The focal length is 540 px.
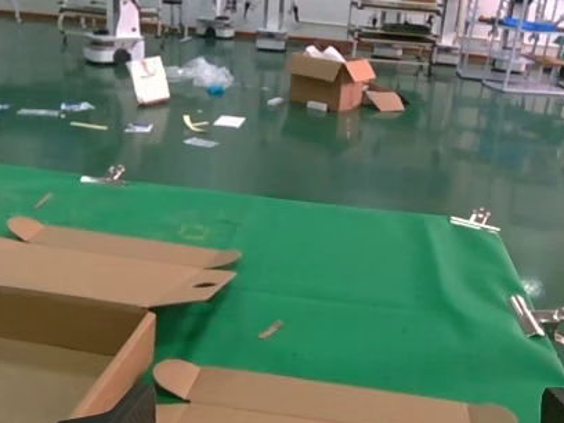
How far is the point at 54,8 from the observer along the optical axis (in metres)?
6.754

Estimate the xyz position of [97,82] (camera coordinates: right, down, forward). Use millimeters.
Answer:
(-1641, -1156, 4851)

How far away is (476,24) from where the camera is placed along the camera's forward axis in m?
6.232

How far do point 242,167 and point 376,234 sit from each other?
2.502m

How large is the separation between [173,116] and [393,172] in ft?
5.667

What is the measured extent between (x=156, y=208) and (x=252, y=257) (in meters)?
0.203

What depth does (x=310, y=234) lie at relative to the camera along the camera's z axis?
30.87 inches

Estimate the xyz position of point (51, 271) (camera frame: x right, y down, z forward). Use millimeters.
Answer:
(-239, 62, 585)

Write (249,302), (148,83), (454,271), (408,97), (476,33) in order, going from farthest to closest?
1. (476,33)
2. (408,97)
3. (148,83)
4. (454,271)
5. (249,302)

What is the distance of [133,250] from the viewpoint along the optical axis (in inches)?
27.61

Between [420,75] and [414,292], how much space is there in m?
6.083

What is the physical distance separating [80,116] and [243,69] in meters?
2.312

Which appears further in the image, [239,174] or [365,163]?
[365,163]

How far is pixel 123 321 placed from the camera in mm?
508

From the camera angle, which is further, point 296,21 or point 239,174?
point 296,21

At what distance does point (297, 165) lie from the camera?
3.357 metres

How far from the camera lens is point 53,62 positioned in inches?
212.38

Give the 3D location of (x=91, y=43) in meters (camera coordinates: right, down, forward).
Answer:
(-1.933, -1.714, 5.509)

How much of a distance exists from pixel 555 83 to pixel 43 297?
664.8 centimetres

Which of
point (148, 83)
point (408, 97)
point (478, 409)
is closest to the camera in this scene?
point (478, 409)

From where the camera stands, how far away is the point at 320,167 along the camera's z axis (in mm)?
3364

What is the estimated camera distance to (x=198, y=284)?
0.588 meters

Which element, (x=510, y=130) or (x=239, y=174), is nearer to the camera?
(x=239, y=174)
